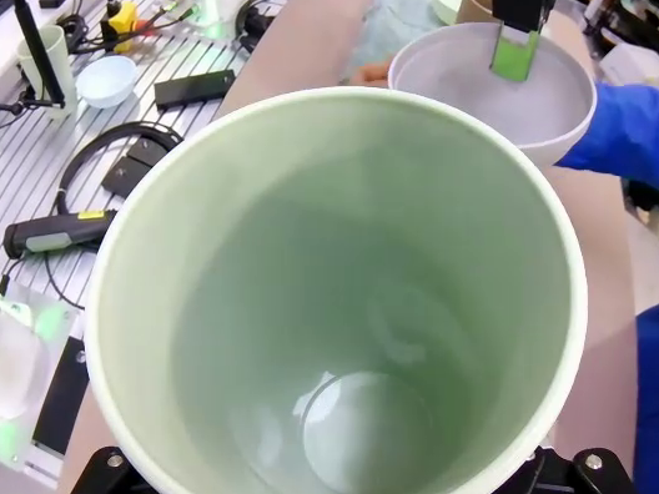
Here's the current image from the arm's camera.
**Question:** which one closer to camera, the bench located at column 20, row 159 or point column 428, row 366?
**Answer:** point column 428, row 366

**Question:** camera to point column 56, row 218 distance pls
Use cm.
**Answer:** 56.0

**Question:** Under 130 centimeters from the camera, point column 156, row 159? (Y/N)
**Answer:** Y.

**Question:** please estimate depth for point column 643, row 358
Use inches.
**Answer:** 18.3

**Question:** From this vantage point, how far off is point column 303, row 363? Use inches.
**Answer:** 6.7

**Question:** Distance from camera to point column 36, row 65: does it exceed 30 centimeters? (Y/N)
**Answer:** Y.

